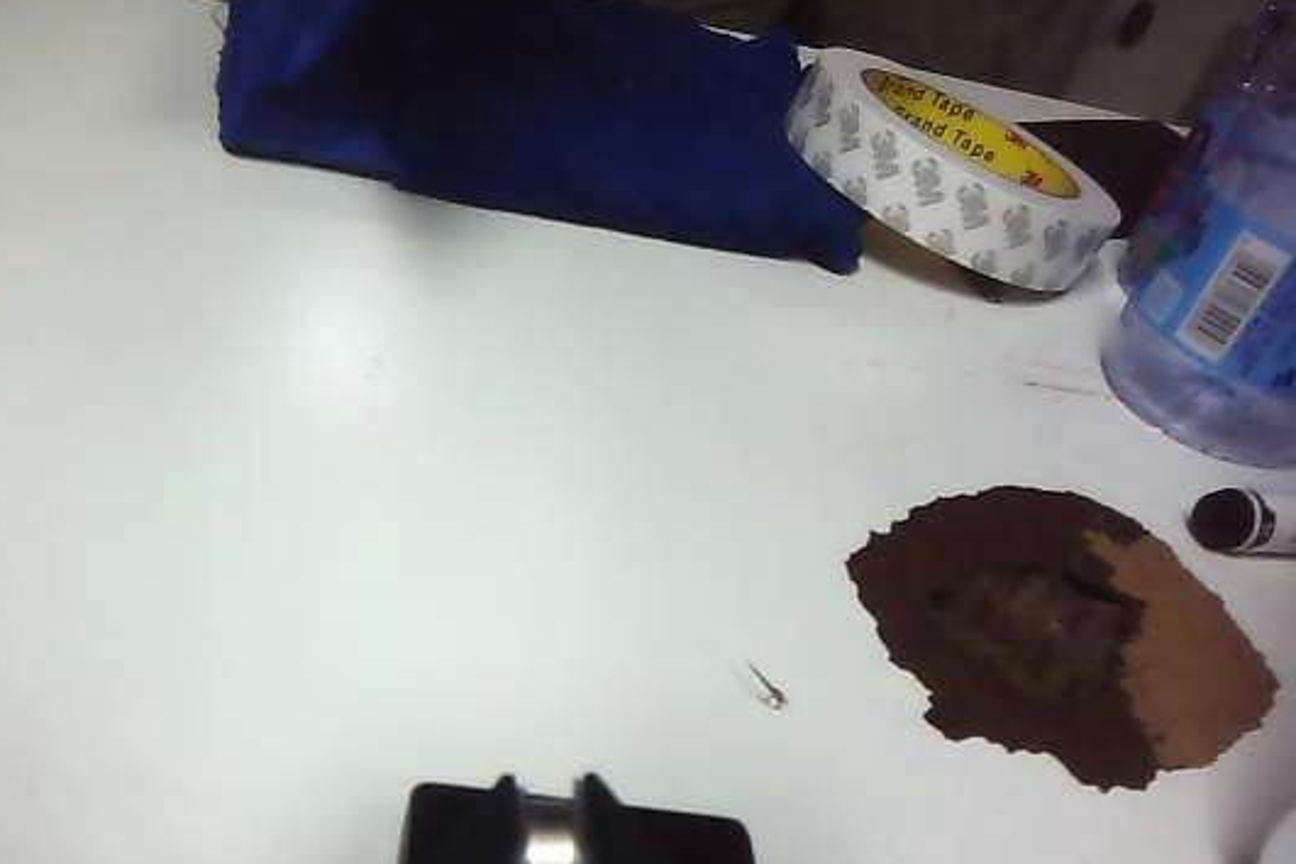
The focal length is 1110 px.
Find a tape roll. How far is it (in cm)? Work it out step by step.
Pixel: (931, 162)
Endpoints: (796, 97), (1096, 250)
Span in the image = √((1096 - 796)² + (250 - 97)²) = 337 px
Physical span ≈ 11.5 cm
Depth = focal length · physical span / span in the image = 1110 · 11.5 / 337 = 37.9 cm
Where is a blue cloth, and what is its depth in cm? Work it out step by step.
Pixel: (425, 72)
Endpoints: (227, 26), (790, 147)
Span in the image = √((790 - 227)² + (147 - 26)²) = 576 px
Physical span ≈ 22.2 cm
Depth = focal length · physical span / span in the image = 1110 · 22.2 / 576 = 42.8 cm
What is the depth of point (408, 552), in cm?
23.6
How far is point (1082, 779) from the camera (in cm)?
22.6
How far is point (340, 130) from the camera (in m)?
0.360
